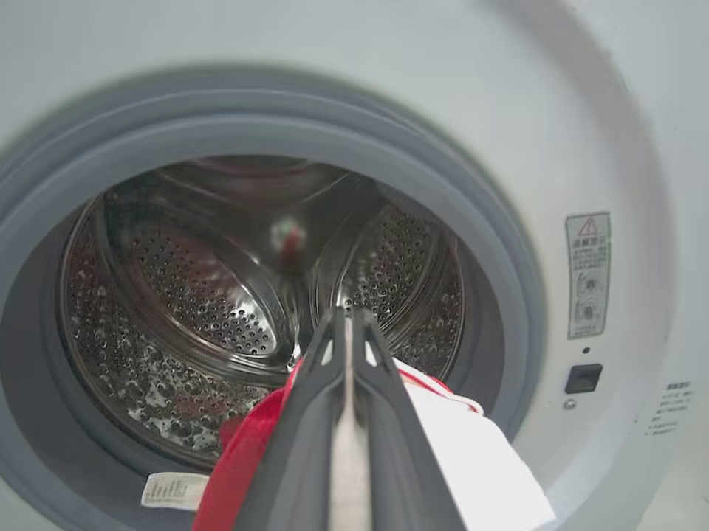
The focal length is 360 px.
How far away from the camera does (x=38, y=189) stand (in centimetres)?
13.0

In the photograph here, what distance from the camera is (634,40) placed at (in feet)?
0.438

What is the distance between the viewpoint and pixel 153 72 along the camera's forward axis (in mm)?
123

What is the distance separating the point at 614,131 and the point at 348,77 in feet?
0.372

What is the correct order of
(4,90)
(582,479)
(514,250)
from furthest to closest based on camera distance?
(582,479) → (514,250) → (4,90)

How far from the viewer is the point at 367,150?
0.136 metres

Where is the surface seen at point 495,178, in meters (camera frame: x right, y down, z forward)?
(0.058, -0.036, 0.150)

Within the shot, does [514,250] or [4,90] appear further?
[514,250]

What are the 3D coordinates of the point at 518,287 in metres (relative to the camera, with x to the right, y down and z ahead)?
(0.079, 0.011, 0.173)

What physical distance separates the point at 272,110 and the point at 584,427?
9.75 inches

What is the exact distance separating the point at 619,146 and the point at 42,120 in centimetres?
22.4

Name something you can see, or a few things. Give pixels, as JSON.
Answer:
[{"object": "perforated drum", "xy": [191, 295]}, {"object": "care label", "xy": [173, 490]}]

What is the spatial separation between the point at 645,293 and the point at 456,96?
14.6 cm

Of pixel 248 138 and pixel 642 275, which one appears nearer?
pixel 248 138

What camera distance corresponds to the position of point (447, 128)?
14.0 cm

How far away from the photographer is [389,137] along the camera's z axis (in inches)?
5.39

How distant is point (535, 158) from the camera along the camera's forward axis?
6.02 inches

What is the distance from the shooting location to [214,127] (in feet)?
0.425
